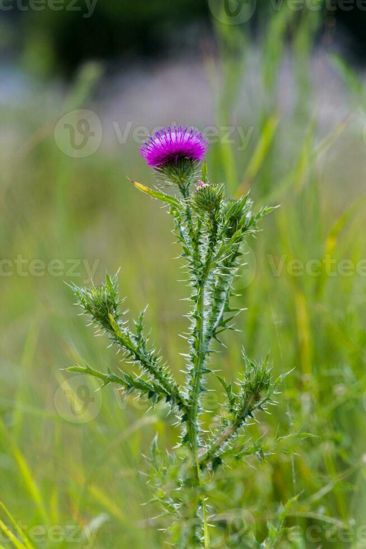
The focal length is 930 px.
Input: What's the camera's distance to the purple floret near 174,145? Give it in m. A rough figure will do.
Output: 0.43 m
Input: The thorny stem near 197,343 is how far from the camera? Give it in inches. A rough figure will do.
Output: 17 in
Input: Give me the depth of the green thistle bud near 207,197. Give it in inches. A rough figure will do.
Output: 16 in
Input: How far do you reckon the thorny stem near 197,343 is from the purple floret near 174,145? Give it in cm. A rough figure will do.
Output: 9 cm
